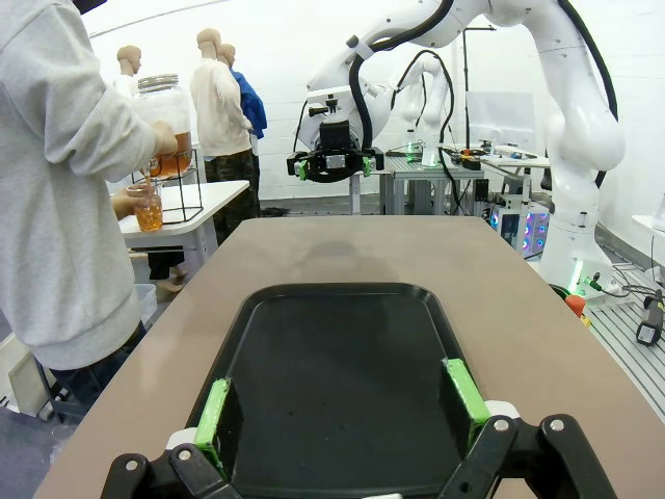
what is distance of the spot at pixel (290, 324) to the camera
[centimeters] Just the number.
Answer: 47.7
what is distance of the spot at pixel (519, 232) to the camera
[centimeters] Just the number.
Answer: 257.9
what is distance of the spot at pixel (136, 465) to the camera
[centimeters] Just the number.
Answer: 9.8
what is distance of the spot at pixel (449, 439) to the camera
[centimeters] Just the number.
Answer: 30.1
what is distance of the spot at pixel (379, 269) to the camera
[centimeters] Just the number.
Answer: 62.8
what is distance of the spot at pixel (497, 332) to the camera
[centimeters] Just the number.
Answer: 44.8
